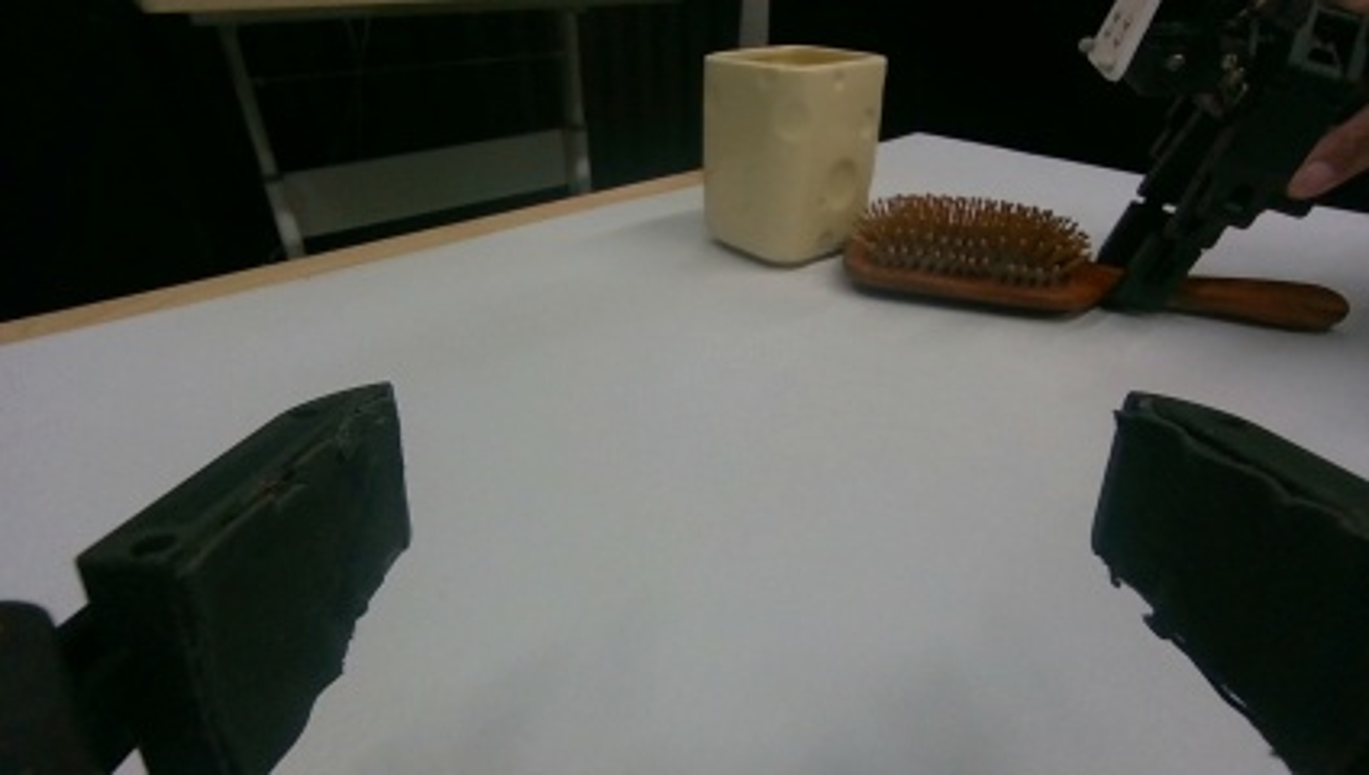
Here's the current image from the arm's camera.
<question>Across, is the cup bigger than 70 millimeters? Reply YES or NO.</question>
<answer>YES</answer>
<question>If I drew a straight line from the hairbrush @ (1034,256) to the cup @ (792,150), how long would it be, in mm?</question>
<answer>136 millimeters</answer>
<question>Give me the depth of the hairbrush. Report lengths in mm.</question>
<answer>355 millimeters</answer>
